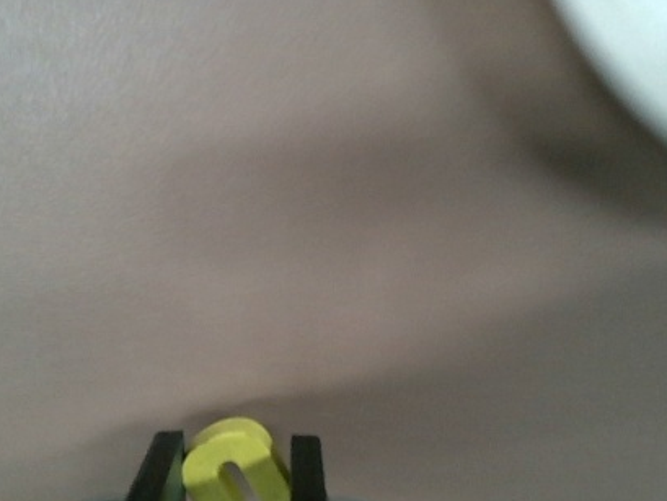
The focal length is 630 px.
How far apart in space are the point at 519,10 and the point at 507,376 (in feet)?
0.312

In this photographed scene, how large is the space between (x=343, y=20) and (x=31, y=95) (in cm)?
8.0

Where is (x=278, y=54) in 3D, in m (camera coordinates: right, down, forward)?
(-0.014, -0.048, 0.154)

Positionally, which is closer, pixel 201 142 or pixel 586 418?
pixel 201 142

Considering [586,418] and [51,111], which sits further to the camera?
[586,418]

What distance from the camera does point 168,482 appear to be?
13.8 cm

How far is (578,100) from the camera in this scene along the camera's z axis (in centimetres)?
16.0

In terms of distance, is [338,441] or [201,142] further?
[338,441]

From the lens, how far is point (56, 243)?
16.1cm

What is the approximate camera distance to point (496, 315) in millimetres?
173

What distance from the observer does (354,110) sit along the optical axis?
0.519 feet

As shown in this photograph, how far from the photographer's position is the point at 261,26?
0.152 meters

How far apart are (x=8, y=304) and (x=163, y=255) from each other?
0.045 meters

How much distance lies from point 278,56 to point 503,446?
4.86 inches

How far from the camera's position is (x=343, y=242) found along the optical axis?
166 mm

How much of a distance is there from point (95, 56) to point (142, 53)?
12 mm

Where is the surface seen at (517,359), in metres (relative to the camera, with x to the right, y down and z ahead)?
(0.050, 0.030, 0.177)

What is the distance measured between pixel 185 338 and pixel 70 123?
6.4 centimetres

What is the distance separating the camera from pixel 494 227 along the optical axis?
0.167 m

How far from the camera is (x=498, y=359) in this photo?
0.177m

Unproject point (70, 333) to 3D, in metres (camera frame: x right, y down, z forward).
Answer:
(-0.071, 0.023, 0.167)
